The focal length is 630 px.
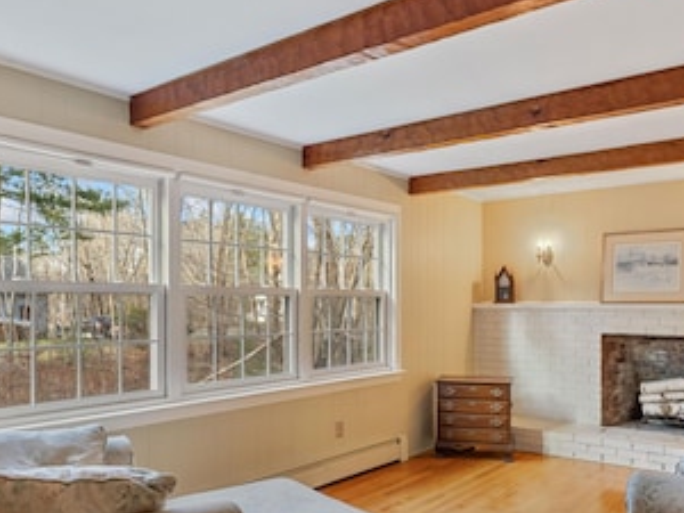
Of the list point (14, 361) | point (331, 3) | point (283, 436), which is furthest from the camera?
point (283, 436)

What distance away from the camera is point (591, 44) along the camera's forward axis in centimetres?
259

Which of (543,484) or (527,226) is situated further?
(527,226)

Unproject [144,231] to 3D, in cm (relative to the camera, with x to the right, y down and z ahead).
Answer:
(-105, -12, 352)

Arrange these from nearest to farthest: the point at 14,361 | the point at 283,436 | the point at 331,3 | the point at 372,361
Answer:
the point at 331,3
the point at 14,361
the point at 283,436
the point at 372,361

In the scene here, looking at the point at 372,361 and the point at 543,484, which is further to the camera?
the point at 372,361

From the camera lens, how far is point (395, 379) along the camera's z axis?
489cm

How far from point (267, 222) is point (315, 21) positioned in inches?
74.6

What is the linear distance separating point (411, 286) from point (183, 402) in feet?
7.59

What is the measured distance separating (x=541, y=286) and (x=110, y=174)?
3864 millimetres

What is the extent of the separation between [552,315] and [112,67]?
4.04 m

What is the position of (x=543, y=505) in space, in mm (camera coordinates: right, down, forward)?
(1267, 1558, 3707)

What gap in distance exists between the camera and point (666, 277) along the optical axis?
16.1 feet

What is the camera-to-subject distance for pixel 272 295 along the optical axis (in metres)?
4.15

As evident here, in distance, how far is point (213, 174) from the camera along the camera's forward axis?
374cm

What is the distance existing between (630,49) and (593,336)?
10.3 ft

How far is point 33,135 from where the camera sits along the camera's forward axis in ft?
9.86

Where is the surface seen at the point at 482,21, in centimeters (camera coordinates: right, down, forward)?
(46, -75, 208)

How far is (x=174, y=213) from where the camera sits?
3.57 m

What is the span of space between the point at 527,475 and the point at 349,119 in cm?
280

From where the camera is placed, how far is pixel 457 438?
16.5 ft

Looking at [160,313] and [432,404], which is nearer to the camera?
[160,313]

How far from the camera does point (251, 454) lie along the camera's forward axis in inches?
149
